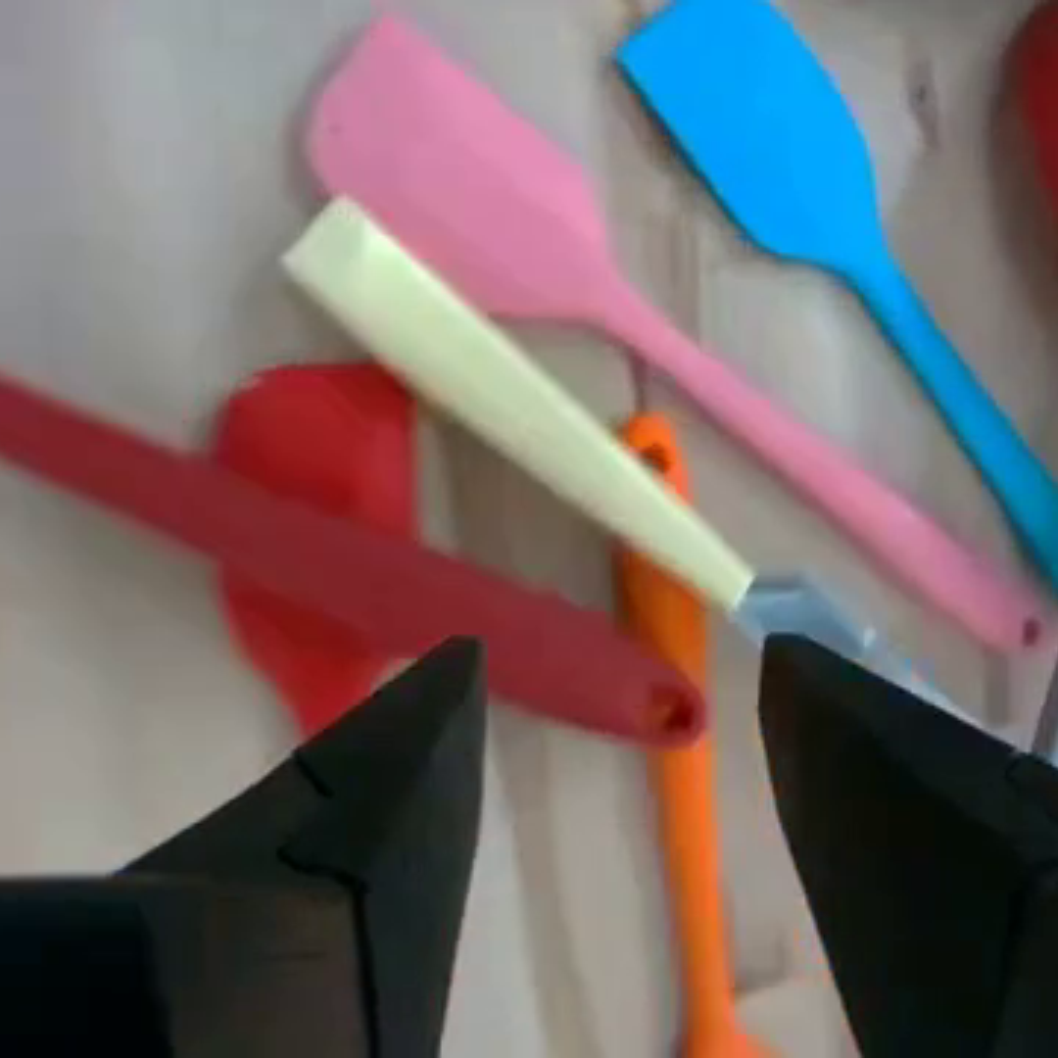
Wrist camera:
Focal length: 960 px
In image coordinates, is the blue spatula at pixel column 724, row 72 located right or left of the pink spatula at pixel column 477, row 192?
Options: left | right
right
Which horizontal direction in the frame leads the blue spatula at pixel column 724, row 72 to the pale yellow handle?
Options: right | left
left
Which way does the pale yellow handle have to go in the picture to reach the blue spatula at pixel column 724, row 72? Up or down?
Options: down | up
up
